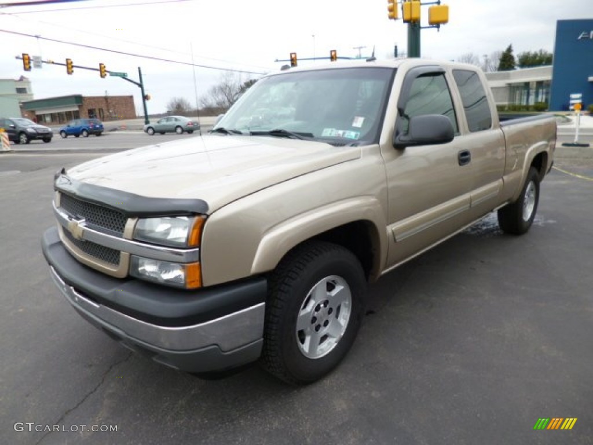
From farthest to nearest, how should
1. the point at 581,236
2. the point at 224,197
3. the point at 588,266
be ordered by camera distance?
the point at 581,236, the point at 588,266, the point at 224,197

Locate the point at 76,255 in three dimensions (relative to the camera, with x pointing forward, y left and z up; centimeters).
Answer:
(257, 126, -19)

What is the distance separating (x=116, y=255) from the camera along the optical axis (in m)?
2.25

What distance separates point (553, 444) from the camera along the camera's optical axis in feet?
7.14

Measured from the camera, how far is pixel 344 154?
8.78 feet

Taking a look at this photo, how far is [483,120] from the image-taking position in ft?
13.7

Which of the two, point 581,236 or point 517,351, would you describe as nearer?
point 517,351

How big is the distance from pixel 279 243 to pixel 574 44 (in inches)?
1675

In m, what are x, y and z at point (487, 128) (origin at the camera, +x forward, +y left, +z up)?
(4.18, -1.77, 0.87)

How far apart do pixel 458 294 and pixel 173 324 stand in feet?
8.93

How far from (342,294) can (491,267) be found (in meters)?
2.36

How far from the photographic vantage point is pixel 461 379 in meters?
2.69

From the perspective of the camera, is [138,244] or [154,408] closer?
[138,244]

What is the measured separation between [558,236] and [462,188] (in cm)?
235

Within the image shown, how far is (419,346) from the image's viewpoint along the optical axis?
3072 mm

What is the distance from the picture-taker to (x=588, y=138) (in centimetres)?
1680

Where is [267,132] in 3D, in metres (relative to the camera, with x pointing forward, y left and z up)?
(3.34, 0.22, 0.67)

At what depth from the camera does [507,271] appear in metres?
4.31

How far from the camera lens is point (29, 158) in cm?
1730

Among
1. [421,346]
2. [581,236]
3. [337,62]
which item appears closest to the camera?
[421,346]

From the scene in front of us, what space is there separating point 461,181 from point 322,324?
1.84m

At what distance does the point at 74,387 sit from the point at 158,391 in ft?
1.76

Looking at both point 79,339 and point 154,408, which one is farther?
point 79,339
